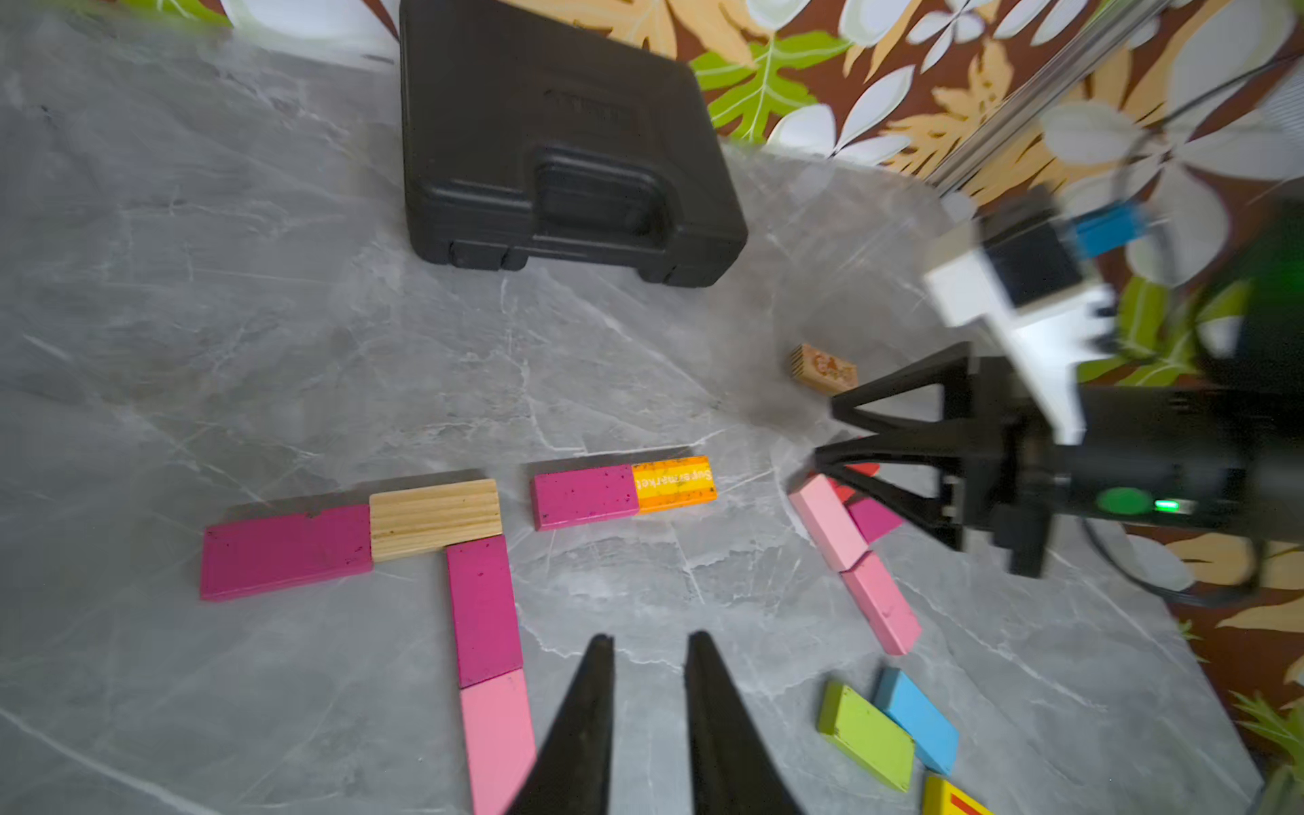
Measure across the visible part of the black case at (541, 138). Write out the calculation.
Actual span ≈ 22.4 cm
Edge pixels: (403, 127), (721, 154)
Span in the image = √((721 - 403)² + (154 - 127)²) = 319 px
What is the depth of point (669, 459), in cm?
31.3
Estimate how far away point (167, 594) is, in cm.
19.1
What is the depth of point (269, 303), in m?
0.249
